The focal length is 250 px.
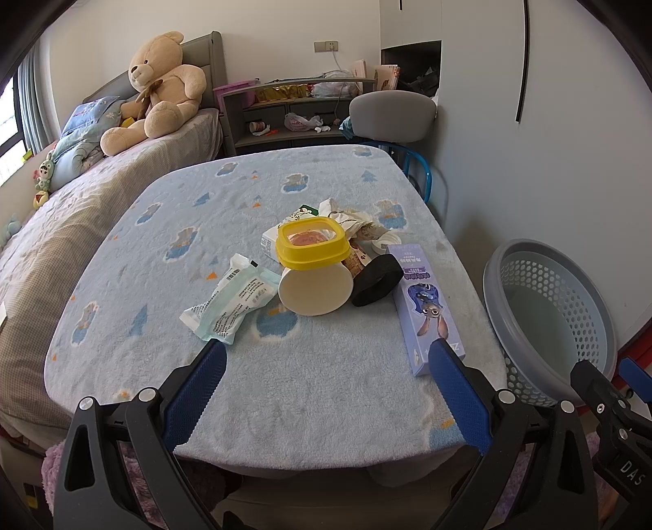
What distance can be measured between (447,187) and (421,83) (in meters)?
0.82

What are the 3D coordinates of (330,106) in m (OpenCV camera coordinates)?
(0.018, -1.089, 1.319)

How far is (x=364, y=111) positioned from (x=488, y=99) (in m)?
0.47

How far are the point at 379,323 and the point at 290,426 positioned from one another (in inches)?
5.34

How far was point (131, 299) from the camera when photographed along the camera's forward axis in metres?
0.29

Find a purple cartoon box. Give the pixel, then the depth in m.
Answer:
(426, 308), 0.225 m

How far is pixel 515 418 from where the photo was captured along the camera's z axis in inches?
2.09

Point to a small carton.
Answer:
(272,241)

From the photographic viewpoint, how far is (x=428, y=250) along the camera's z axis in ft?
1.07

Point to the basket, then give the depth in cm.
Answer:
(495, 281), 24.7 cm

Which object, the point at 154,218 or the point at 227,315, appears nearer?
the point at 227,315

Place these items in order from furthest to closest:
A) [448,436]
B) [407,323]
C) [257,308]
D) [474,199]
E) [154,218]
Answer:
[474,199] → [154,218] → [257,308] → [407,323] → [448,436]

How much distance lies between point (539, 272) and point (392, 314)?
31.0 cm

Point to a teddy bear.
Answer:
[159,90]

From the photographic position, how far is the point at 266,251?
1.069ft

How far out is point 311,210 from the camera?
1.132 ft

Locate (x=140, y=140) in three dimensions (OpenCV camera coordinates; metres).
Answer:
(-1.001, -0.738, 0.907)

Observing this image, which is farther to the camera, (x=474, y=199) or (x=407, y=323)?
(x=474, y=199)

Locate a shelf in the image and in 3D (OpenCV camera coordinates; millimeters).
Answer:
[294, 110], at (-211, -1058, 1320)

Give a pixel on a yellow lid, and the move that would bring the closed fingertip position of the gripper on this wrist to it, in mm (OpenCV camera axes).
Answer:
(312, 263), offset (-13, -48, 88)

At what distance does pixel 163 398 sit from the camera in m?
0.07

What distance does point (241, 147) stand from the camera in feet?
3.97

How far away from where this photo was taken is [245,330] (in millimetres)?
255
